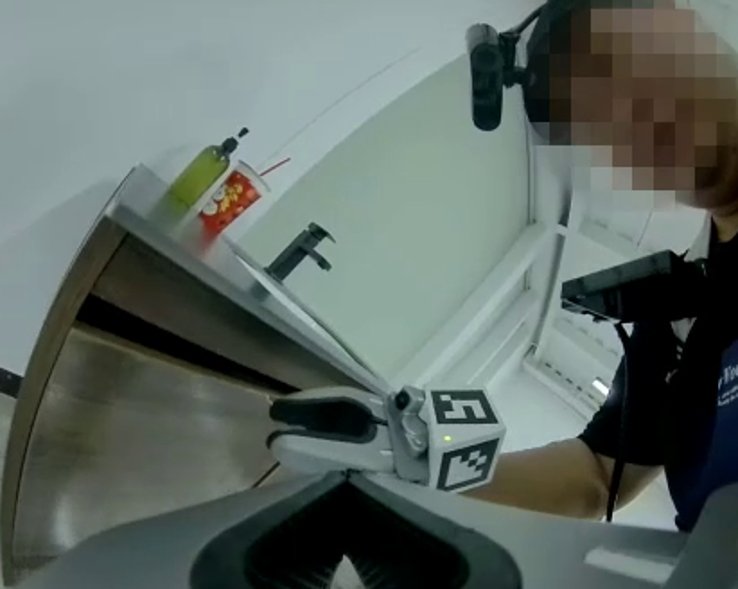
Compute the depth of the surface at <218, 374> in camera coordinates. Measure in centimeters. roughly 23cm
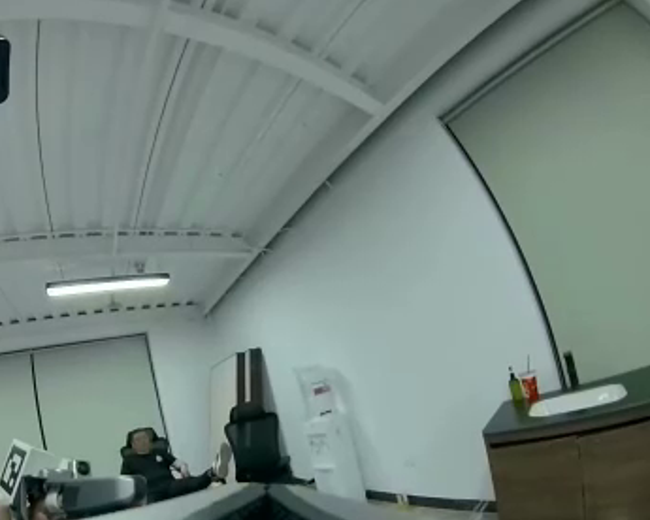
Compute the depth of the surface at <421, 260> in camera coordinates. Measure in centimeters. roughly 189cm
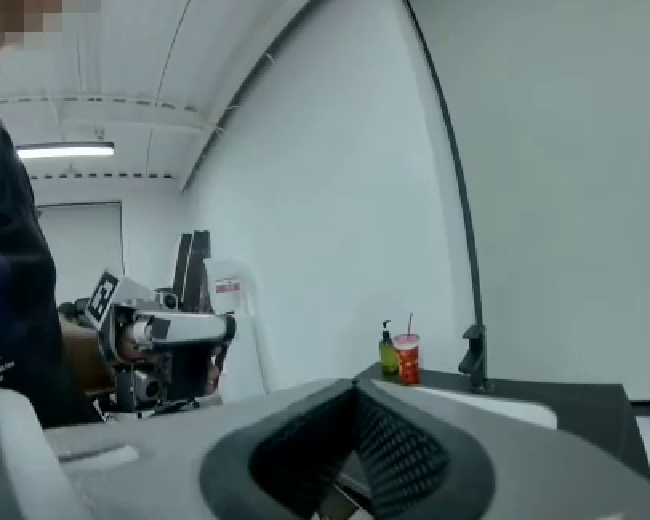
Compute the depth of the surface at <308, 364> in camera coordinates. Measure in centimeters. roughly 136cm
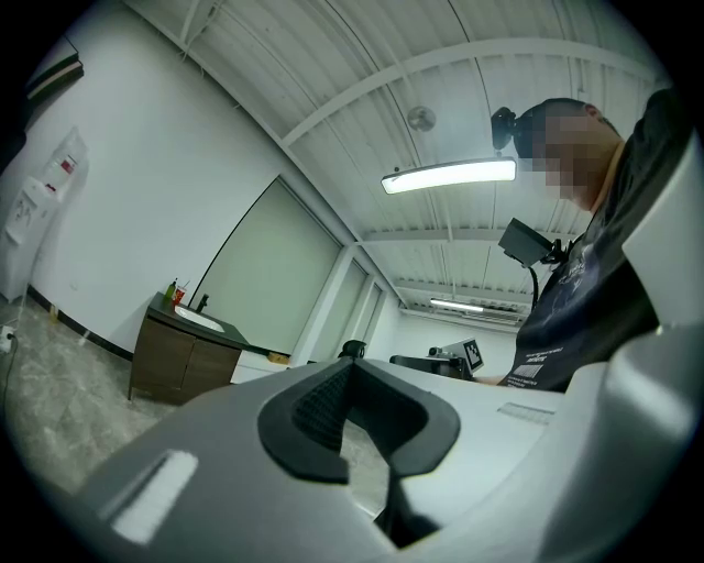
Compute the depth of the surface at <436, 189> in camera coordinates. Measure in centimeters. roughly 160cm
